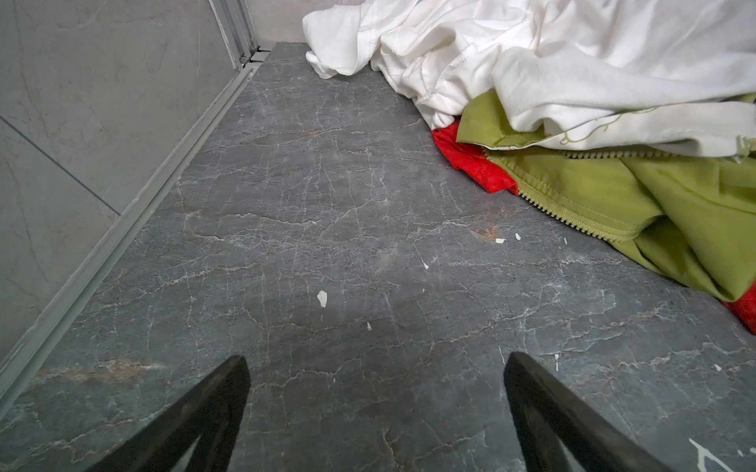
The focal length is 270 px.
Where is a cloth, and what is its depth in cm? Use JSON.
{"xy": [466, 156], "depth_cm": 21.7}
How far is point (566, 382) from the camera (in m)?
0.144
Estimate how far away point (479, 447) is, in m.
0.129
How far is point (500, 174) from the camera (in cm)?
20.6
